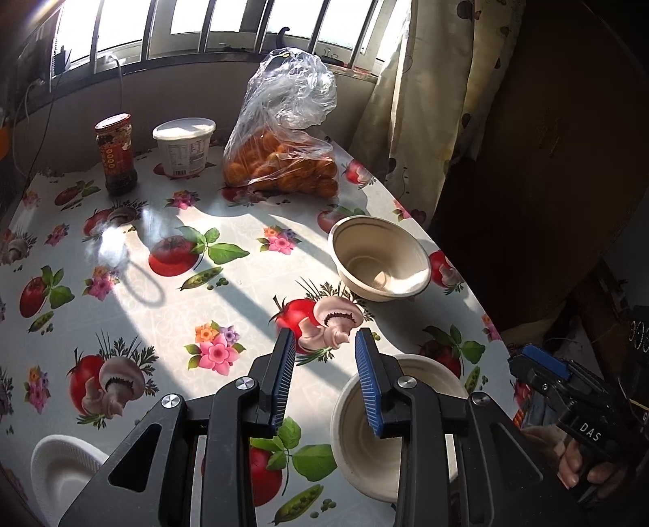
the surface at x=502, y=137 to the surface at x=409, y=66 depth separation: 26.1 centimetres
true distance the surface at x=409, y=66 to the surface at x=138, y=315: 67.1 centimetres
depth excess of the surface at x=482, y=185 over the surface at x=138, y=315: 58.5 centimetres
